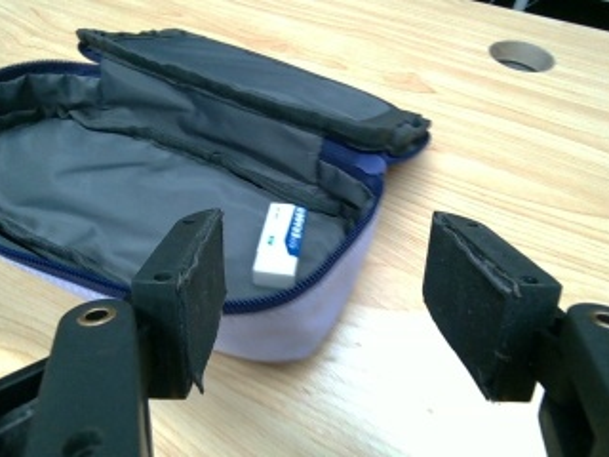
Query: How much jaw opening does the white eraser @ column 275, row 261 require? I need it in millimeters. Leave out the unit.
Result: 17
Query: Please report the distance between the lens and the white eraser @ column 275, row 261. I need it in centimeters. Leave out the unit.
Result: 17.5
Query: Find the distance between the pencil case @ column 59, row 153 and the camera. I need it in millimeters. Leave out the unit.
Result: 230
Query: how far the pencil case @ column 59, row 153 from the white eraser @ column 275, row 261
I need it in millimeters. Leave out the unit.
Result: 146
